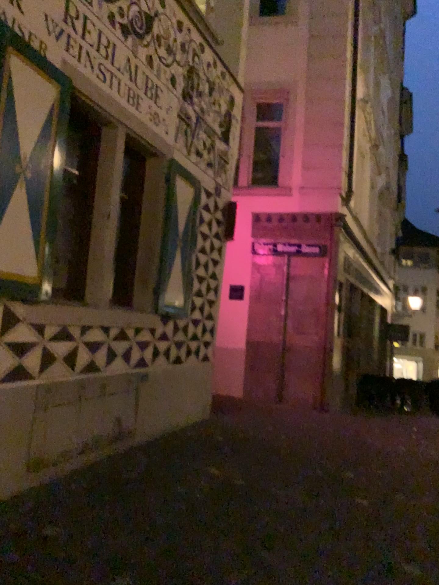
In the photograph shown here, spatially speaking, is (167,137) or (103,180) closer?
(103,180)

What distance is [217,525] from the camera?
3033 mm

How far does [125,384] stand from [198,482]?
3.93 feet

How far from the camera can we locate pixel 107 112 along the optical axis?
13.0ft

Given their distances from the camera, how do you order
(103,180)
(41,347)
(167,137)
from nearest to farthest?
(41,347), (103,180), (167,137)

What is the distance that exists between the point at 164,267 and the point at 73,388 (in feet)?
5.30

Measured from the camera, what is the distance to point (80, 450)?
3848 millimetres

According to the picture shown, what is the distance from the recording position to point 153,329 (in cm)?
497

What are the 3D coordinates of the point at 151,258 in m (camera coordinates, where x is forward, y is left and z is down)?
(4.89, 0.68, -0.28)

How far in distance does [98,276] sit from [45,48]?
5.77 ft

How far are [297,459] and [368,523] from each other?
1.56 meters

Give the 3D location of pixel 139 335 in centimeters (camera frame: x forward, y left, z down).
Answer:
(472, 76, 48)

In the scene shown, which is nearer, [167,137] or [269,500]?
[269,500]

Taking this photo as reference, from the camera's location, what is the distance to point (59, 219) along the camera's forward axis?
3.42 meters

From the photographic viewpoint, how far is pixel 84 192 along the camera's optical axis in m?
4.15

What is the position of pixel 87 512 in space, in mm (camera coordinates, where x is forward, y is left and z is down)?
(3086, 829, 1422)

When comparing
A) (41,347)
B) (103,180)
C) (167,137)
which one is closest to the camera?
(41,347)

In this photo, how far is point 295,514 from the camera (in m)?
3.38

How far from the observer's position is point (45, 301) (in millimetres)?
3312

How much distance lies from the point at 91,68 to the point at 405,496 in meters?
4.12

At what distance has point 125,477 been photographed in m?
3.75

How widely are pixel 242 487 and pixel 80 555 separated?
155 cm
